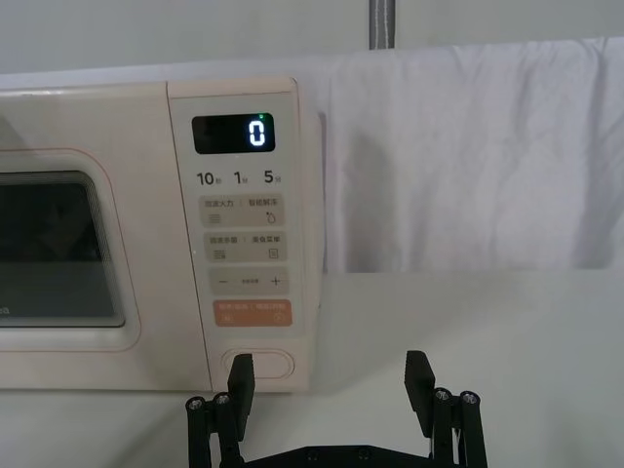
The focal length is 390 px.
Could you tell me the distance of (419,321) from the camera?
430 millimetres

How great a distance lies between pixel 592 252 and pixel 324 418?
0.544 meters

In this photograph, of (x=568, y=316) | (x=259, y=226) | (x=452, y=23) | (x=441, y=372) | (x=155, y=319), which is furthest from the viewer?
(x=452, y=23)

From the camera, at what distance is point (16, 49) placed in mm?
774

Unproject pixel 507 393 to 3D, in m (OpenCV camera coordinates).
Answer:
(0.167, 0.134, 0.324)

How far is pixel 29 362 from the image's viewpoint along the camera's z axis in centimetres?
31.8

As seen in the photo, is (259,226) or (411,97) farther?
(411,97)

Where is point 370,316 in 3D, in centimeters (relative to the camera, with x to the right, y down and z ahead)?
(6.8, 9.2, 44.2)

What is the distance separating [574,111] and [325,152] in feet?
1.186

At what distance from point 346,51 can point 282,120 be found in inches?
22.64

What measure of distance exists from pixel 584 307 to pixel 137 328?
1.566 ft

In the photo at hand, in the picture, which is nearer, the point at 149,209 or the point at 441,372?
the point at 149,209

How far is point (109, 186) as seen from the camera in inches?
10.33

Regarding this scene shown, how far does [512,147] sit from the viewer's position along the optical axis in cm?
56.6

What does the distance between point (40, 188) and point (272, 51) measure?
1.929 feet

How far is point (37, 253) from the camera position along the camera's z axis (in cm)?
28.8

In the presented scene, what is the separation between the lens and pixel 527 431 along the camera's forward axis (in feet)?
0.941

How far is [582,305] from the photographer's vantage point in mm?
448

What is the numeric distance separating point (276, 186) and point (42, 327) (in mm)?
232

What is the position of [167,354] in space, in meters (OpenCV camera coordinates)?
(-0.116, 0.095, 0.308)

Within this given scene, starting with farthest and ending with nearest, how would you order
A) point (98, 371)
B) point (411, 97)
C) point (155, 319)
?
1. point (411, 97)
2. point (98, 371)
3. point (155, 319)

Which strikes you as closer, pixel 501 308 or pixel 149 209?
pixel 149 209

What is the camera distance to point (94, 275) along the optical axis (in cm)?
29.2
